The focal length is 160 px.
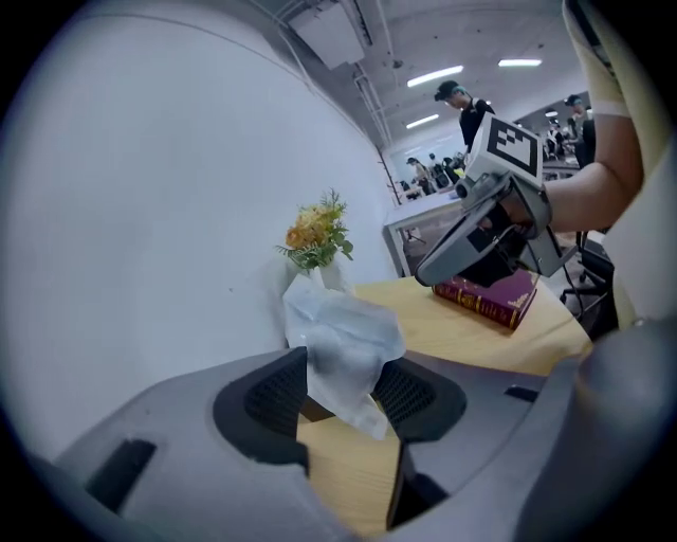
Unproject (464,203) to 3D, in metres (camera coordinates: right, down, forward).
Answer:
(0.157, -0.083, 0.158)

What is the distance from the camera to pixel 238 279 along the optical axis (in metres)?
0.274

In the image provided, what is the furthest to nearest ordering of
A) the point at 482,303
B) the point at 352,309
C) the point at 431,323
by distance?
the point at 431,323, the point at 482,303, the point at 352,309

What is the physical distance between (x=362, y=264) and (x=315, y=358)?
2.410 ft

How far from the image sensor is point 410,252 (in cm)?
228.0

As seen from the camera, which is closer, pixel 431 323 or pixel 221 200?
pixel 221 200

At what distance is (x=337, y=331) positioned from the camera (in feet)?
0.308

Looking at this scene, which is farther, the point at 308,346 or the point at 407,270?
the point at 407,270

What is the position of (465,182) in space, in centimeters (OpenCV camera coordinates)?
(14.7, -10.1, 14.0)

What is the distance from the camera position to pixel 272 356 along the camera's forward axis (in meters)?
0.077

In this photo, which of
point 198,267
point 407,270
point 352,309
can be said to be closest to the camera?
point 352,309

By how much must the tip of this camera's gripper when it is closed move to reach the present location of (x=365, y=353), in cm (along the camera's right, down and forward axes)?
(0.7, -0.9, -3.0)

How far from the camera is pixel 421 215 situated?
122.8cm

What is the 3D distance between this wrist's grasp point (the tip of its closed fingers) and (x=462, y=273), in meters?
0.129

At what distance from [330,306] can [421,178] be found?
451.1 centimetres

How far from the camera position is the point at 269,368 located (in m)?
0.064

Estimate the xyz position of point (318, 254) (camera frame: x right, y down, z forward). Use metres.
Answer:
(-0.037, -0.032, 0.310)

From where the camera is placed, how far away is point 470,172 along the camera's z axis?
0.131 m

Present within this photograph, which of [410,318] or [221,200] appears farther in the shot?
[410,318]

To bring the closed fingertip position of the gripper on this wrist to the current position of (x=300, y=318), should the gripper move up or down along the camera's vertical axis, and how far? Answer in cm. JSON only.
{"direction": "up", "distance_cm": 2.1}

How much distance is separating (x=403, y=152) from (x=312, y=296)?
16.313ft

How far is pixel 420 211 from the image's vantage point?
49.87 inches

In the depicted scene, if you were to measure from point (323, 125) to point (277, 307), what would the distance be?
1.176 m

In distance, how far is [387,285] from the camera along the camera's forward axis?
0.531 meters

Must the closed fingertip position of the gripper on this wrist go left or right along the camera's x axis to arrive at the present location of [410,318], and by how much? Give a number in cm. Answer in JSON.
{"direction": "right", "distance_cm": 16.6}

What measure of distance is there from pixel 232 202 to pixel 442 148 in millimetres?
5169

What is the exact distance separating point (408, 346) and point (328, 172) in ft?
2.636
